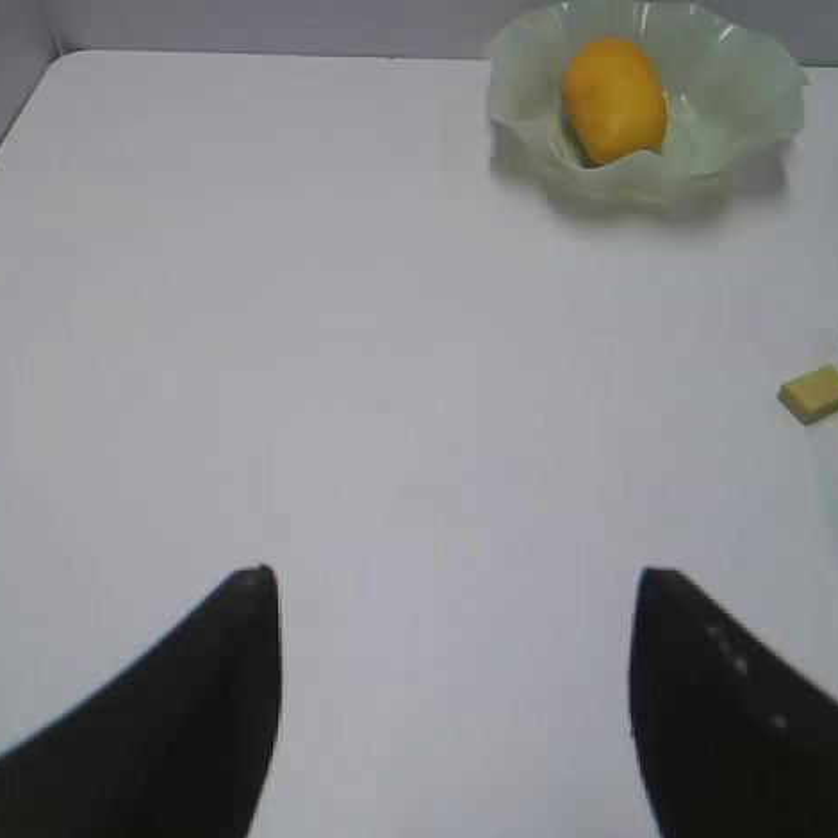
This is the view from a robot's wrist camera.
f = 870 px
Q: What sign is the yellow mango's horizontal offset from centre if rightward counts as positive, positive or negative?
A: Positive.
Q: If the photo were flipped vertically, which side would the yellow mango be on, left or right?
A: Right.
